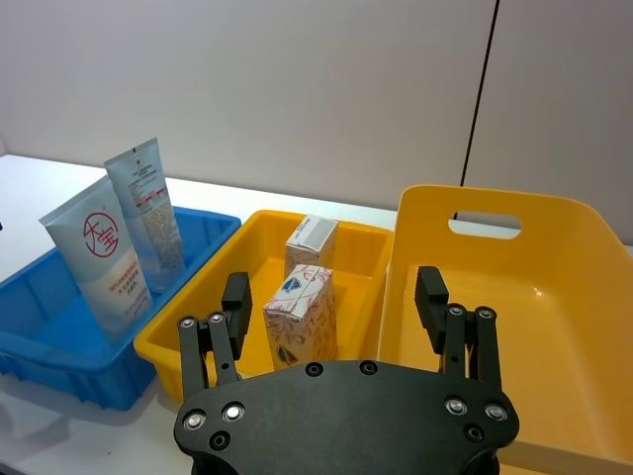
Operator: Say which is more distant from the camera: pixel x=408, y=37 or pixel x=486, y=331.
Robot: pixel x=408, y=37
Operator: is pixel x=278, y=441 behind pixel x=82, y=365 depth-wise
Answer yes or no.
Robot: no
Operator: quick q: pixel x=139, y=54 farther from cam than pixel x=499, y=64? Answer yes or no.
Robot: yes
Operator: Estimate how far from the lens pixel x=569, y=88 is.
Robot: 42.5 centimeters
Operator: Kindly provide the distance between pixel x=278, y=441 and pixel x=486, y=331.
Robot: 8.9 centimeters
